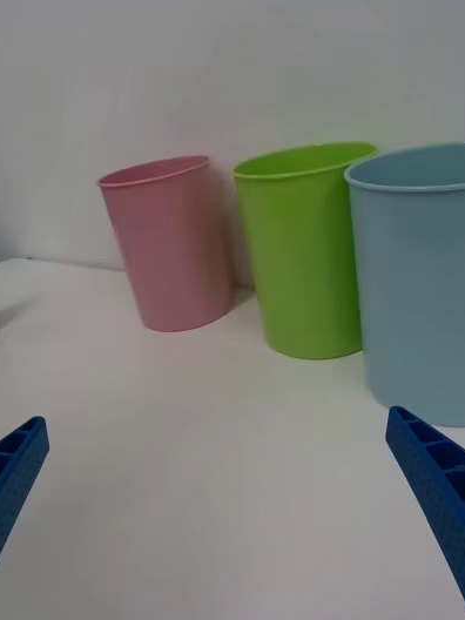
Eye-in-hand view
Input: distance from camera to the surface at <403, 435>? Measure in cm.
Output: 14.5 cm.
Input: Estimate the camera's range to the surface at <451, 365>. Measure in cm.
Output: It's roughly 38.0 cm from the lens.
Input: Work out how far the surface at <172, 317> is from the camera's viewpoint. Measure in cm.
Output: I'd say 64.8 cm.
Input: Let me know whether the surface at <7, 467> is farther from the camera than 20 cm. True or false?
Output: false
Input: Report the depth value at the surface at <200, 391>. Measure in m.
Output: About 0.525 m from the camera.
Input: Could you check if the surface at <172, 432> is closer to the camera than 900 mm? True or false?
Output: true
